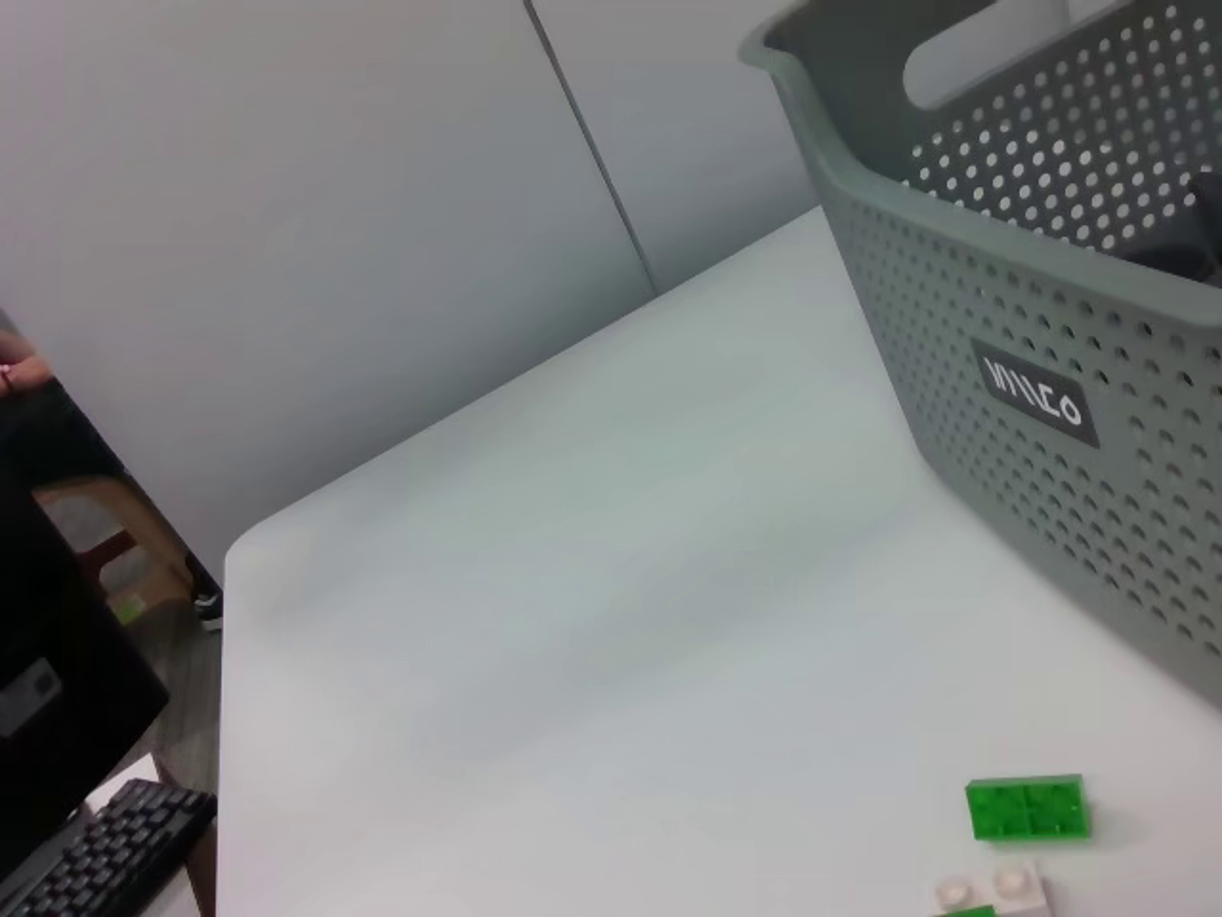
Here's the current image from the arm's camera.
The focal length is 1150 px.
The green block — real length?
around 32 millimeters

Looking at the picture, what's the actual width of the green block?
around 17 millimeters

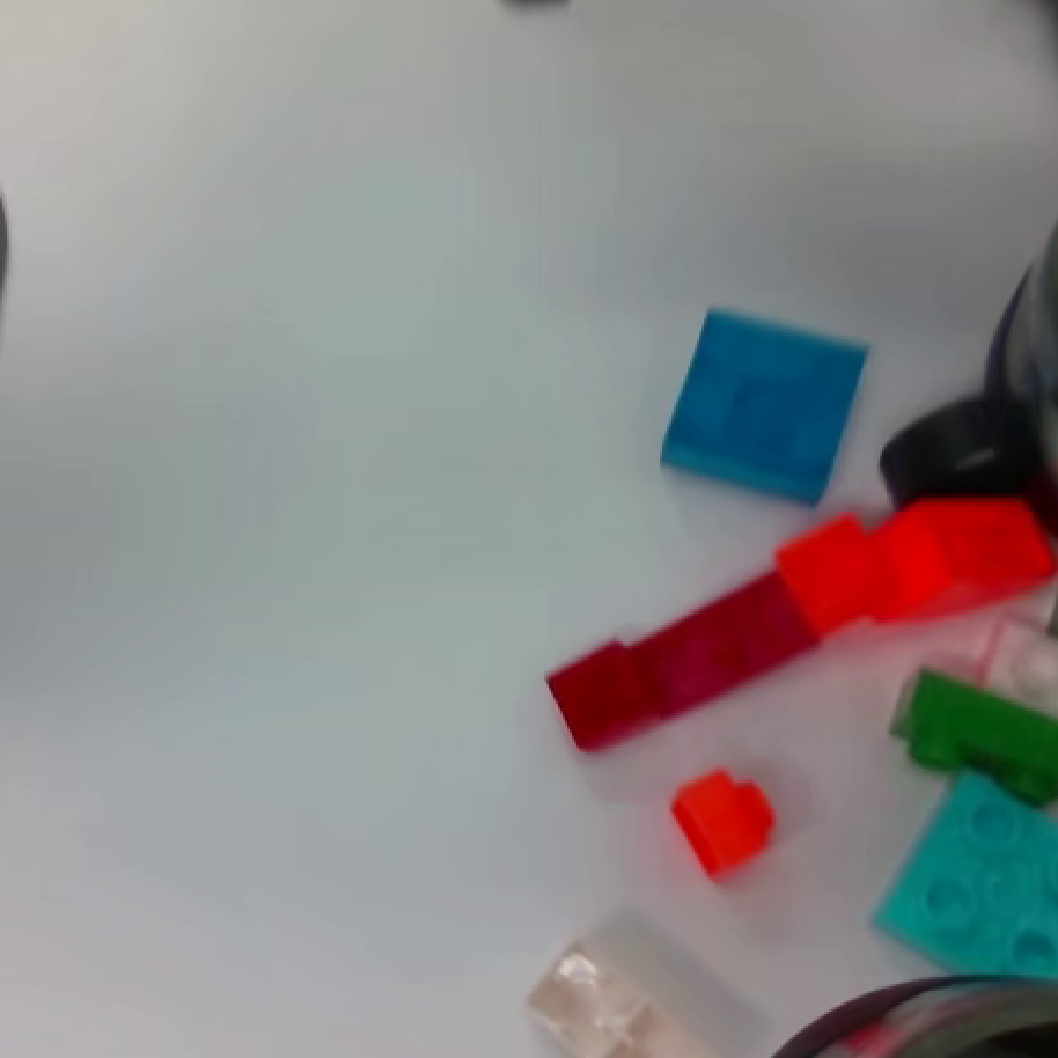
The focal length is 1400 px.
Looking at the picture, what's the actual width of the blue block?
around 31 millimeters

